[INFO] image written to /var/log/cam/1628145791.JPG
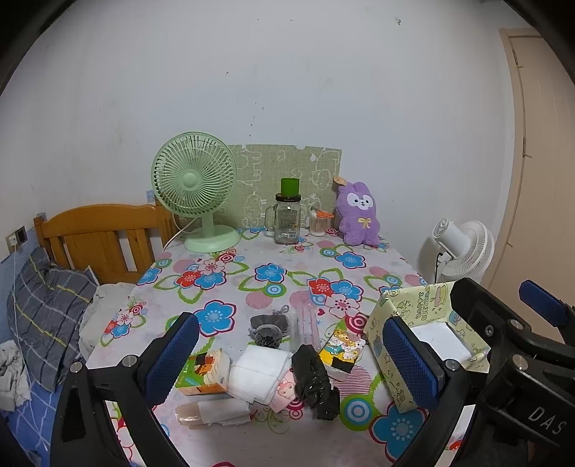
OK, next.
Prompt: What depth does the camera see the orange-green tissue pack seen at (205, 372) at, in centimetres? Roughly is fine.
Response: approximately 22 centimeters

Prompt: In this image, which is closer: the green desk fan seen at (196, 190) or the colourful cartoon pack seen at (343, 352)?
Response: the colourful cartoon pack

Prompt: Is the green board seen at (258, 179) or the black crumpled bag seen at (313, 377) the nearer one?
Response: the black crumpled bag

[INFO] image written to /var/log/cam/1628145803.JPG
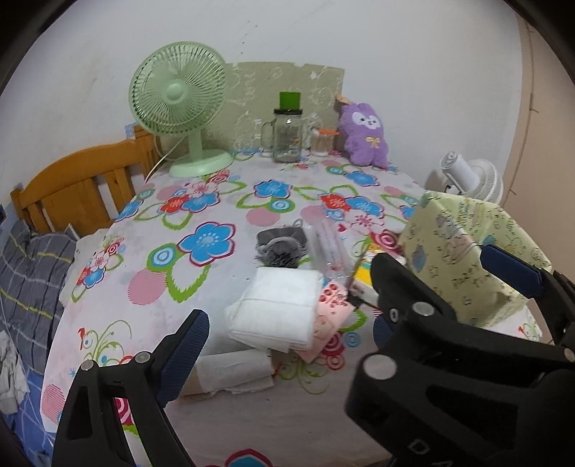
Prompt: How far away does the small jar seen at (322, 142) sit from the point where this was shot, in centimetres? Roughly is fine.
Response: approximately 56 centimeters

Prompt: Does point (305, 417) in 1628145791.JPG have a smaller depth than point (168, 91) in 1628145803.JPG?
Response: yes

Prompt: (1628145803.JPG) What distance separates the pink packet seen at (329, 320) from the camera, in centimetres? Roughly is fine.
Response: approximately 20 centimeters

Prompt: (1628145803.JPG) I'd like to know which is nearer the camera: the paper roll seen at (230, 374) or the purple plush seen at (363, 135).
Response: the paper roll

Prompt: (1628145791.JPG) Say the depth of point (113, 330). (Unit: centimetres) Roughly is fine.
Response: approximately 29 centimeters

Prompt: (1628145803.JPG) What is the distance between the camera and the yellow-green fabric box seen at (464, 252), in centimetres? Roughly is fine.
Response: approximately 16 centimeters

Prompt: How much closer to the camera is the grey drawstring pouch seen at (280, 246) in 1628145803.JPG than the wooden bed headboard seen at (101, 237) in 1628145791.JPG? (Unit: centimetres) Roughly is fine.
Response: 42 centimeters

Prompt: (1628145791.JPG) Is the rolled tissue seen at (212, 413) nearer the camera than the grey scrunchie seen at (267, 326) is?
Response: yes

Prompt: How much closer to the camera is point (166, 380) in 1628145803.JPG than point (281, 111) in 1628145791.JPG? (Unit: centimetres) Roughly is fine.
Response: 53 centimeters

